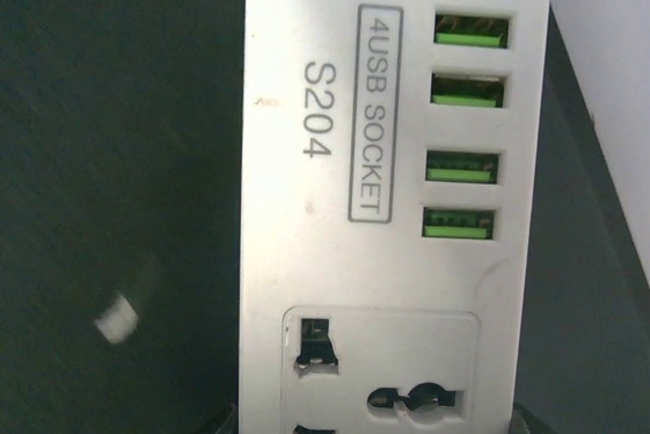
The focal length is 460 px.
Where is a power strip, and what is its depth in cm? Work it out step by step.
Position in the image: (391, 106)
Edges: (241, 264), (524, 270)
Span in pixels = sqrt((524 - 241)^2 + (270 - 264)^2) = 283 px
Real span ≈ 4.9 cm
Depth = focal length * real span / span in pixels = 460 * 4.9 / 283 = 8.0 cm
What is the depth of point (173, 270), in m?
0.094
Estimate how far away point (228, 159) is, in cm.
9.8
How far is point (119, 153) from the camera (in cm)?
8.6
